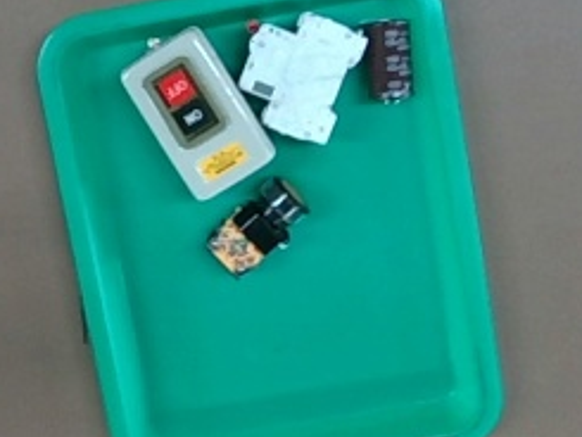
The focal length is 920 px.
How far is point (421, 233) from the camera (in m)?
0.625
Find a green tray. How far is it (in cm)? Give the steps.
Pixel: (348, 352)
Edges: (77, 265), (472, 194)
Size in the image = √((472 - 77)² + (265 - 194)²) = 401 px
Actual size ≈ 26.5 cm
Depth = focal length · actual size / size in the image = 920 · 26.5 / 401 = 60.8 cm
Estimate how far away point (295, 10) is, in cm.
60.2
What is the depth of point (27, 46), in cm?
61.9
